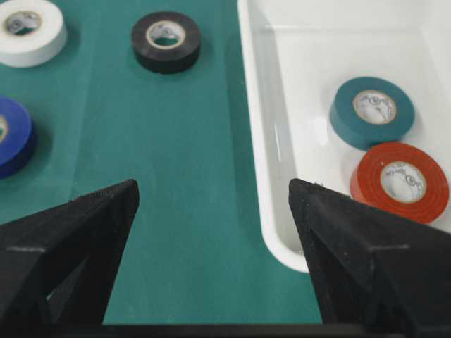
### Is the teal roll's width bigger than 0.09 m? Answer yes or no.
no

